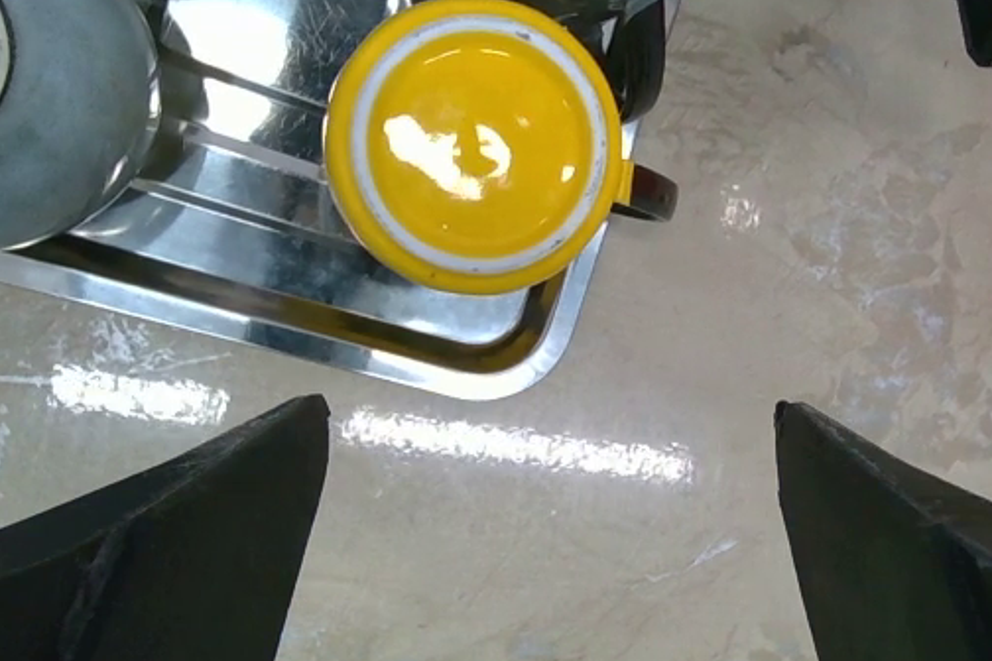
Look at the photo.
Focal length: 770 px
The glossy yellow mug at column 475, row 166 is roughly 8.0 centimeters across.
The vector from the metal tray at column 227, row 244 to the glossy yellow mug at column 475, row 166 has a length of 11.8 centimeters.
In this image, the depth of the glossy yellow mug at column 475, row 166 is roughly 20.8 centimeters.
